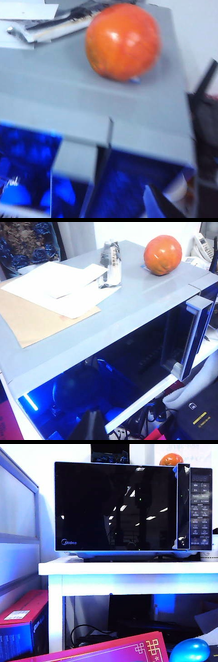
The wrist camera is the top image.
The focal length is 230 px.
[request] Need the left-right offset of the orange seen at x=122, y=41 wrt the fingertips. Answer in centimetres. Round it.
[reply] 4 cm to the right
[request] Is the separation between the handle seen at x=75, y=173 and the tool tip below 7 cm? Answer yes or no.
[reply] no
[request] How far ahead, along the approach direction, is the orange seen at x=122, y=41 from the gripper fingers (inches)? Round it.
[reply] roughly 5 in
